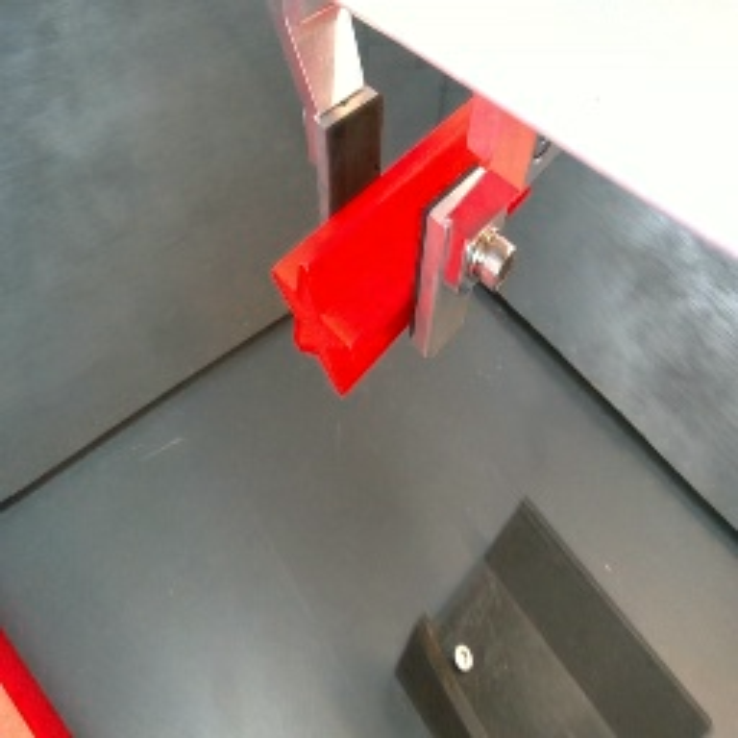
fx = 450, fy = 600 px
Which of the spot at pixel column 269, row 194 and the spot at pixel column 456, row 549 is at the greater distance from the camera? The spot at pixel column 269, row 194.
Give me the depth of the spot at pixel column 214, row 419. 32.9 cm.
How far back from the lens is the spot at pixel column 145, row 445? 31.6 cm.
From the spot at pixel column 93, row 526, how far is the spot at pixel column 194, row 87? 23.6 cm.
The spot at pixel column 456, row 549 from the spot at pixel column 145, row 445, distance? 22.1 cm.
For this image, determine the depth of the spot at pixel column 601, row 531. 30.8 cm.
What distance is the spot at pixel column 194, row 87 from the camera at? 32.2 cm.
